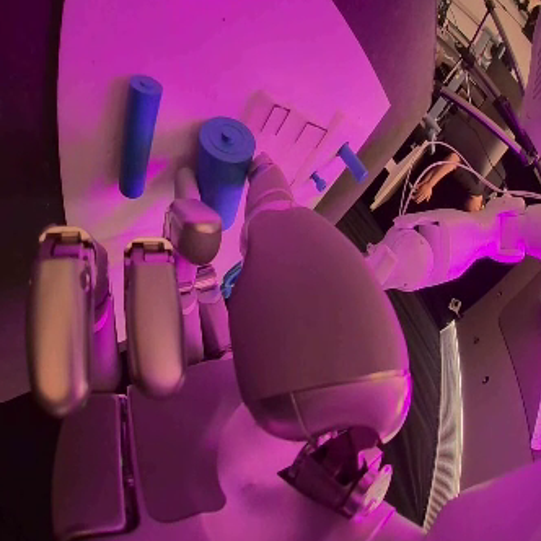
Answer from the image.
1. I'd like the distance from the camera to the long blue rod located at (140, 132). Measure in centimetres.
It's roughly 7.1 centimetres from the lens.
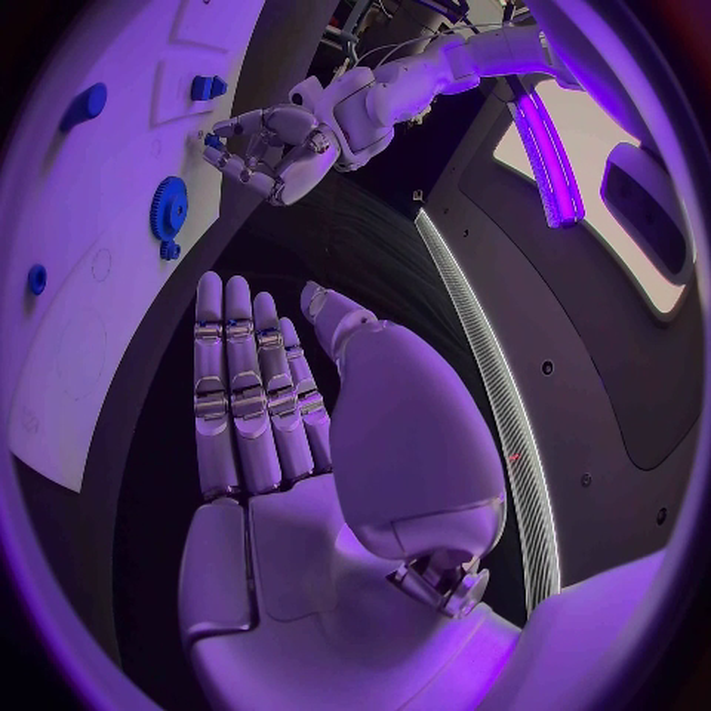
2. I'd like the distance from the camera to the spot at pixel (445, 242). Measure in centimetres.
It's roughly 217.5 centimetres from the lens.
